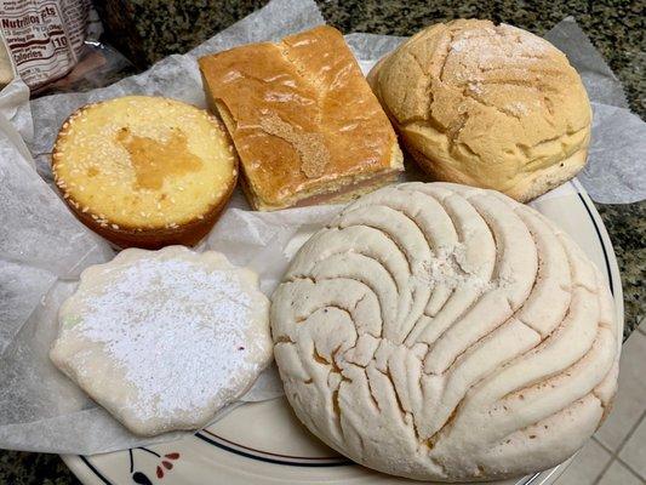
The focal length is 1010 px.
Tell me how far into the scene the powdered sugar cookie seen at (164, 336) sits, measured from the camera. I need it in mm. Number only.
414
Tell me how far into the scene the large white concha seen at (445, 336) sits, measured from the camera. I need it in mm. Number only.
390
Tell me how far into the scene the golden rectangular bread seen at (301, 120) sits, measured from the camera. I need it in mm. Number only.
469
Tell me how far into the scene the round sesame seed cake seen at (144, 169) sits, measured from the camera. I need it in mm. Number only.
452
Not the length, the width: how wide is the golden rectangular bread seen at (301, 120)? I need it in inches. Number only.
3.1
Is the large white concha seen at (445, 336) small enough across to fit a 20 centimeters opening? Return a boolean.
true
